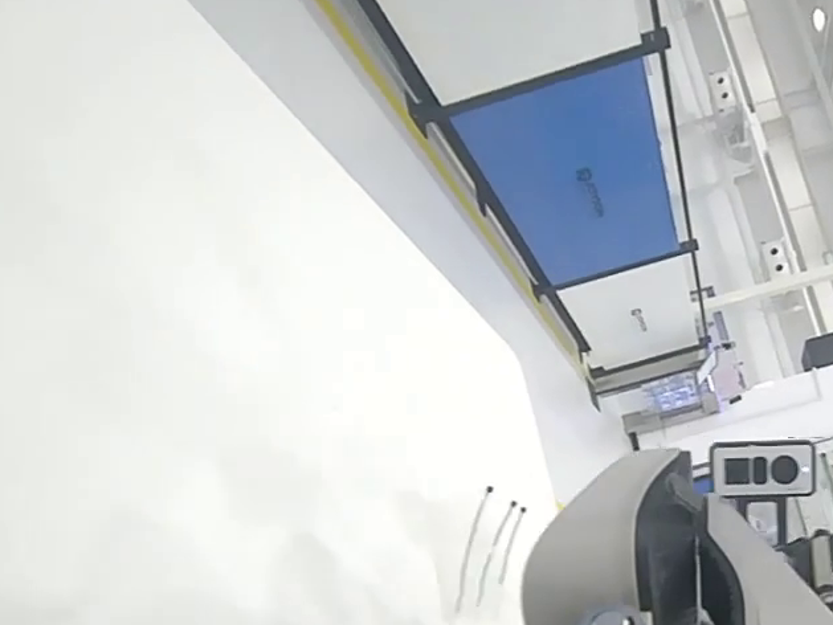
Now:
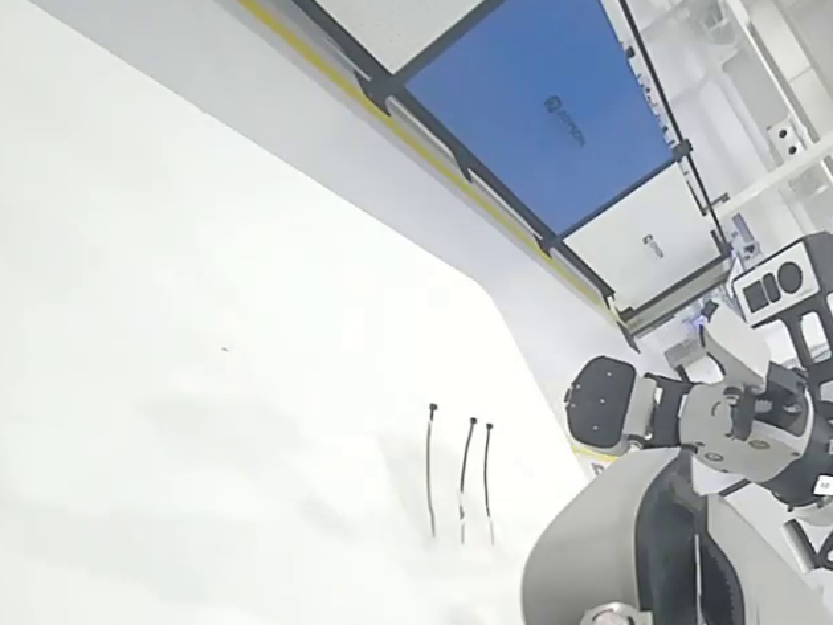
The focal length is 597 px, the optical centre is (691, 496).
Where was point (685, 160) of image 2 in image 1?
[689, 256]
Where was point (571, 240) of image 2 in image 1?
[564, 293]
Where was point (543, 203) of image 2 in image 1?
[546, 253]
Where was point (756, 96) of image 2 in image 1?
[757, 214]
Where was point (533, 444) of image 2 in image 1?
[534, 515]
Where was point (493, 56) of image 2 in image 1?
[540, 119]
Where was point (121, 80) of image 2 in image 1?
[296, 132]
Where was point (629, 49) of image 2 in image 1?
[664, 152]
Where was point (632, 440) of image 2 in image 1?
hidden
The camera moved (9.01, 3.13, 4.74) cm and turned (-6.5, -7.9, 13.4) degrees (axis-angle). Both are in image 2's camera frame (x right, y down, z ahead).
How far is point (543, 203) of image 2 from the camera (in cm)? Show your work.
Same point in image 1: (546, 253)
Lens distortion: small
With the camera's turn undone = (546, 253) rotated by (6.5, 7.9, -13.4) degrees = (564, 212)
Parallax in x = 564 - 543 = 21 px
Pixels from centre = 564 - 691 = -127 px
Depth = (focal length · move right - pixels from centre · move ahead) / parallax = (597 · 9.01 - (-127) · 4.74) / 21 = (5378.97 - (-601.98)) / 21 = 5980.95 / 21 = 284.8 cm
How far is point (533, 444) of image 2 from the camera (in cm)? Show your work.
Same point in image 1: (534, 515)
Lens distortion: small
With the camera's turn undone = (534, 515) rotated by (6.5, 7.9, -13.4) degrees = (619, 474)
Parallax in x = 619 - 533 = 86 px
Pixels from centre = 619 - 691 = -72 px
Depth = (focal length · move right - pixels from centre · move ahead) / parallax = (597 · 9.01 - (-72) · 4.74) / 86 = (5378.97 - (-341.28)) / 86 = 5720.25 / 86 = 66.5 cm
